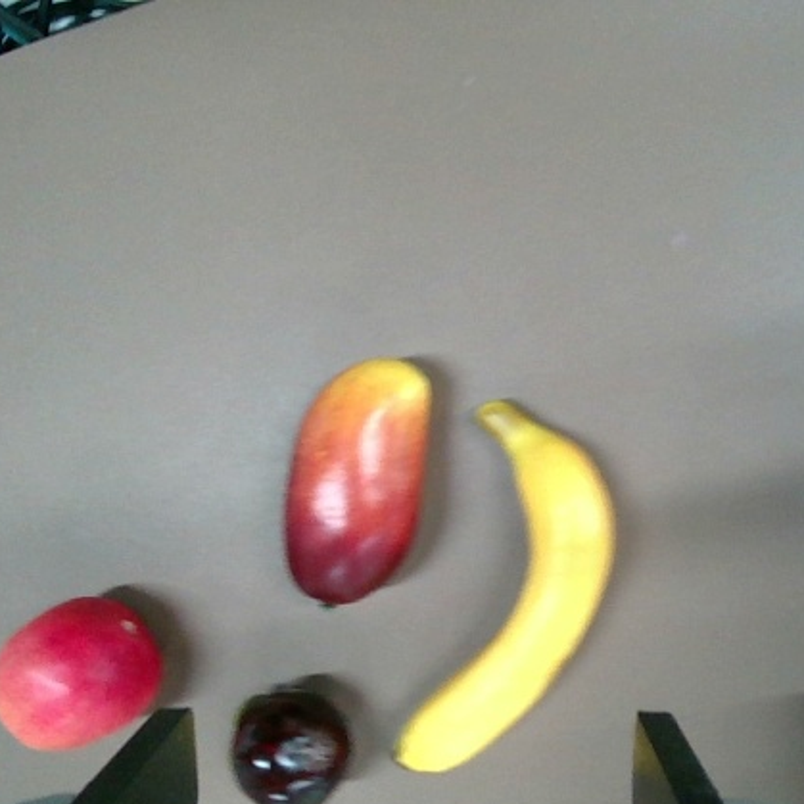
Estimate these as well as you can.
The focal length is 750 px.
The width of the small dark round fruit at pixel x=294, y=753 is 2.3 inches.
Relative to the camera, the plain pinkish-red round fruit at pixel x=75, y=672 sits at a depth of 14.4 inches.
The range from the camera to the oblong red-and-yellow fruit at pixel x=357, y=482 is 13.2 inches.
